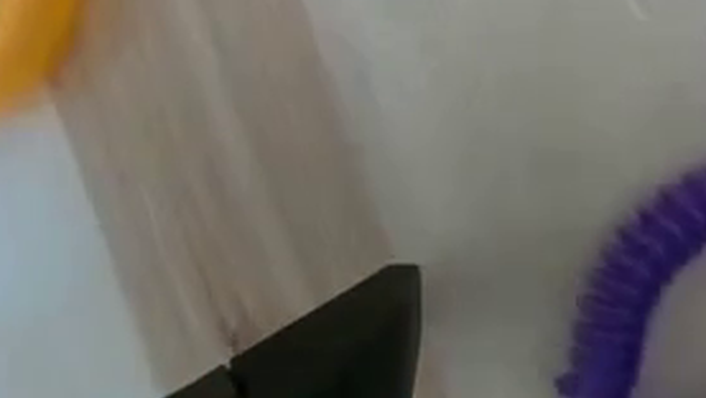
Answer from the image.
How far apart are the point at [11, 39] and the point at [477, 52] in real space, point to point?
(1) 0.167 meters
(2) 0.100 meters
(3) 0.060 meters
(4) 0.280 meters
(3)
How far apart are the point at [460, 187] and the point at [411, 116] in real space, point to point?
0.011 meters
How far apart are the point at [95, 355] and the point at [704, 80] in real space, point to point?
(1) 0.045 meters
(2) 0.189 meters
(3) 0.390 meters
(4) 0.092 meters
(4)
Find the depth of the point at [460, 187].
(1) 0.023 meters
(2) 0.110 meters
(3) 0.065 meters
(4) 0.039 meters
(2)
